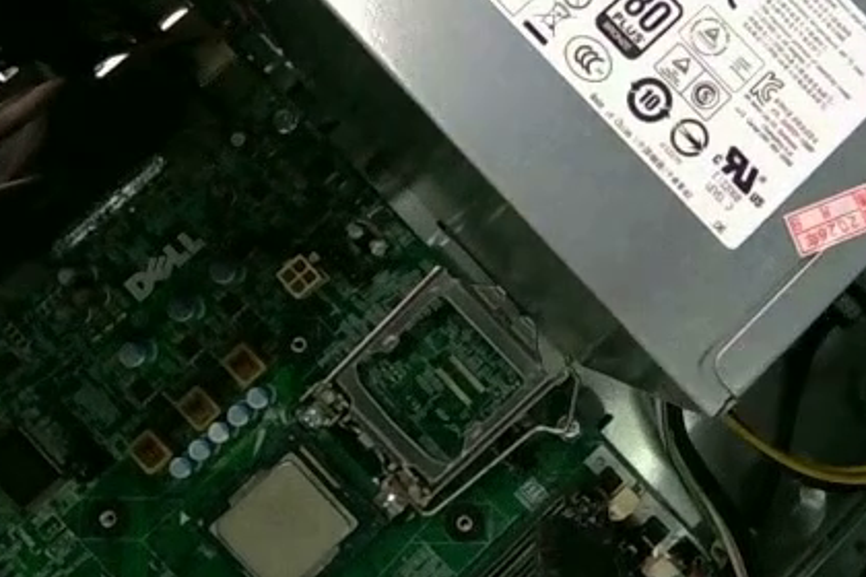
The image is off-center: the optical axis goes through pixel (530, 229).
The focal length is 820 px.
Give the grey power supply's coordinates in the camera frame, in centimeters, with axes x right, y down, z forward.
Answer:
(0.6, -2.9, 12.3)
Locate the cpu in 3D relative to the camera. Output x, y, z in centimeters, where the axes are x right, y down, z forward.
Answer:
(-7.3, 8.8, 24.0)
